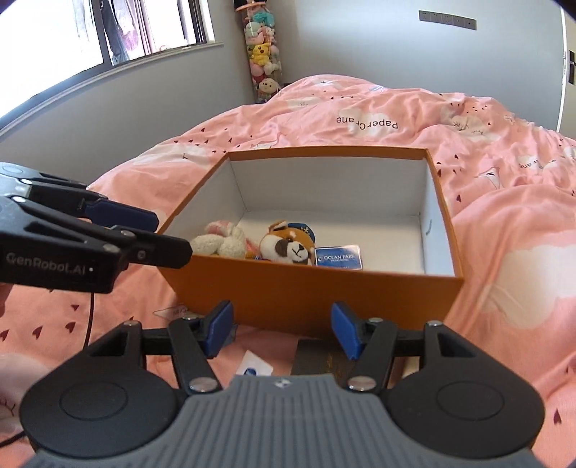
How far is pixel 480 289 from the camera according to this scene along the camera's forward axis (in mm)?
250

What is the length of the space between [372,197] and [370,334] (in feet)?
1.05

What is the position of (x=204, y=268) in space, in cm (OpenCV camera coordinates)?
(-7.3, 2.4, 24.5)

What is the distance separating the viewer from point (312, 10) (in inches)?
61.65

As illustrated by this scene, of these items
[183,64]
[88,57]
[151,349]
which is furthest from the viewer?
[183,64]

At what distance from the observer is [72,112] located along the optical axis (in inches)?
37.82

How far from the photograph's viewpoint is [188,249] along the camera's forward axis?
0.16 m

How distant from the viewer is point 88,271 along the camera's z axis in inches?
3.34

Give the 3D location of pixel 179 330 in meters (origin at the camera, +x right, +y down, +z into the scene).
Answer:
(-0.037, 0.031, 0.088)

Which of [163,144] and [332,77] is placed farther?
[332,77]

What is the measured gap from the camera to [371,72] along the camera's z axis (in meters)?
1.73

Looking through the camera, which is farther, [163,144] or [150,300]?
[163,144]

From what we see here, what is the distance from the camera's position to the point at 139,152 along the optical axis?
142.8cm

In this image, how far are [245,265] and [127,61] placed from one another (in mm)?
1738

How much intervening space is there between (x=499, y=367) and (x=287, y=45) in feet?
8.29

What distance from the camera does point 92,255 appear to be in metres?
0.09

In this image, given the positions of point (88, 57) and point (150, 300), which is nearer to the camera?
point (150, 300)

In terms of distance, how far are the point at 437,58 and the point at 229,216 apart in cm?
200.8

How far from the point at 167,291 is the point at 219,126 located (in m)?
0.61

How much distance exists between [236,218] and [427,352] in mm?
404

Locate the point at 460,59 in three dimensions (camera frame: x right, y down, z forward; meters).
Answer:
(1.275, -1.312, 1.271)

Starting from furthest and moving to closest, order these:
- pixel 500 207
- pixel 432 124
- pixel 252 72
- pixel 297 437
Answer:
pixel 252 72, pixel 432 124, pixel 500 207, pixel 297 437

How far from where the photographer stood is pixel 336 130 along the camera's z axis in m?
0.65
